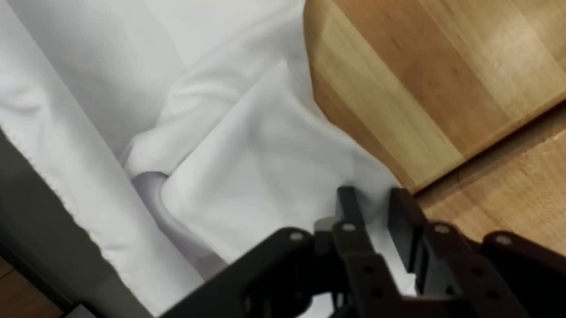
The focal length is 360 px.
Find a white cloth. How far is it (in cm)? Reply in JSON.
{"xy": [235, 135], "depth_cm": 17.4}
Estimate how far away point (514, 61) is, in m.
0.15
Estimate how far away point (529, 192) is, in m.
0.17
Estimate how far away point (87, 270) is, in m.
1.79
